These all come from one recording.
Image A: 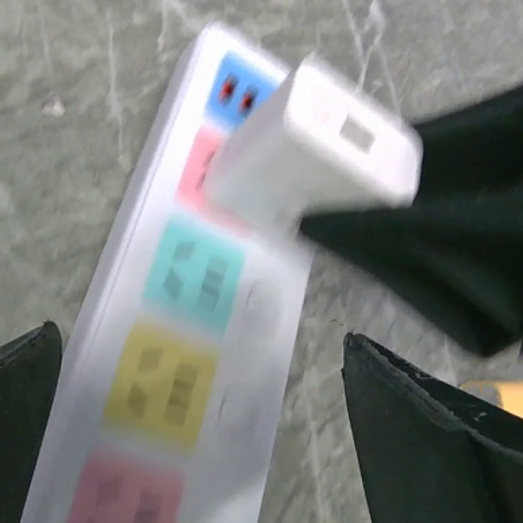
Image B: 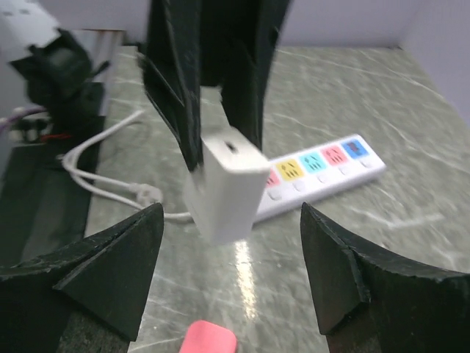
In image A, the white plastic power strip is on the left.
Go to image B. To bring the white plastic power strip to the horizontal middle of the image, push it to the left.
